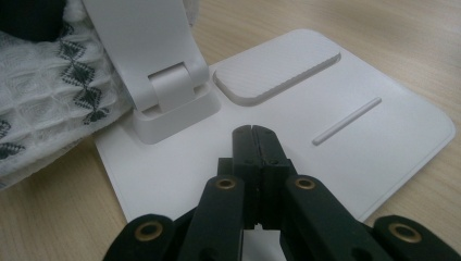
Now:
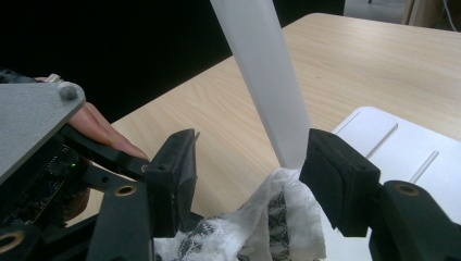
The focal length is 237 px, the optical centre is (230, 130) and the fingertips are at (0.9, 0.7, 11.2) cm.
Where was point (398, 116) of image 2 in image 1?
[341, 45]
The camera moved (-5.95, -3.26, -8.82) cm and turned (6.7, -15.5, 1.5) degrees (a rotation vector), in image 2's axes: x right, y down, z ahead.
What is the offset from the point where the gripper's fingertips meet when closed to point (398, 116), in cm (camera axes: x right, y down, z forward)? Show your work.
In image 1: (341, 45)
Lens distortion: small
Without the rotation = (341, 45) rotated by (-6.7, 15.5, -1.5) degrees = (424, 59)
Disparity in y = 59 - 116 = -57 px
Pixels from centre = 59 - 130 = -71 px
Depth = (focal length · move down - pixels from centre · move ahead) / disparity = (237 · (-3.26) - (-71) · (-8.82)) / (-57) = (-772.62 - 626.22) / (-57) = -1398.84 / (-57) = 24.5 cm
Right of the camera ≈ 17.6 cm
Down from the camera ≈ -1.4 cm
From the fingertips = (right, down, depth) - fingertips = (17.6, -1.4, 24.5) - (0.9, 0.7, 11.2) = (16.7, -2.1, 13.3) cm
Between the fingers? no
